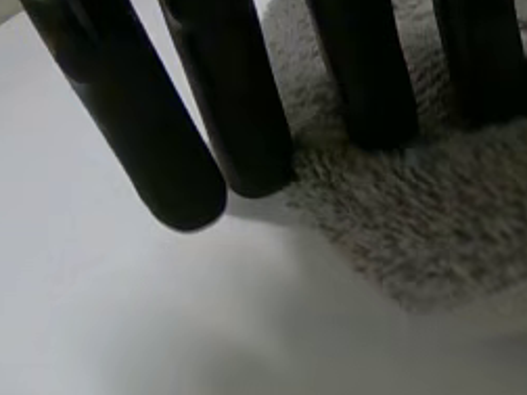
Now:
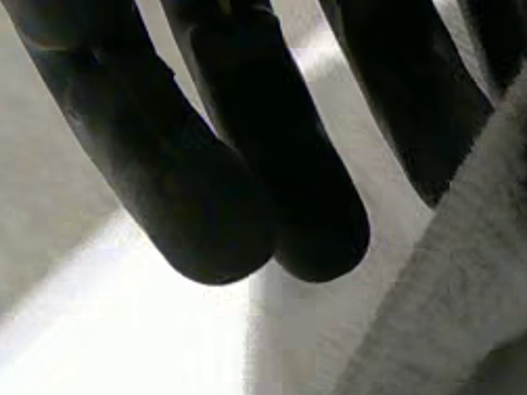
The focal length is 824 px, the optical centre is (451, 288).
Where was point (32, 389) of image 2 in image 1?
out of view
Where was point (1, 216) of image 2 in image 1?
out of view
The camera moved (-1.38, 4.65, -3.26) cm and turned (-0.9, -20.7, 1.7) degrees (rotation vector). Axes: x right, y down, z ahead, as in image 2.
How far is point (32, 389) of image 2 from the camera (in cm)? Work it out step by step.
In image 1: out of view, so can't triangulate
Estimated depth ≈ 48.8 cm
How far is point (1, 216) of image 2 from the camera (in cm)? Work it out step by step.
In image 1: out of view, so can't triangulate
Estimated depth ≈ 60.5 cm
